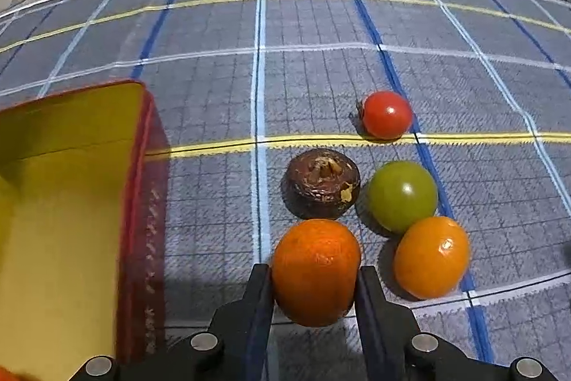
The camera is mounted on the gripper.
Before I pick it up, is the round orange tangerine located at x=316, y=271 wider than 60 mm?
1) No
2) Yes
1) No
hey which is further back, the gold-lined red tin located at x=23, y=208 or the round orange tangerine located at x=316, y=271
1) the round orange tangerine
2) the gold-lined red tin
2) the gold-lined red tin
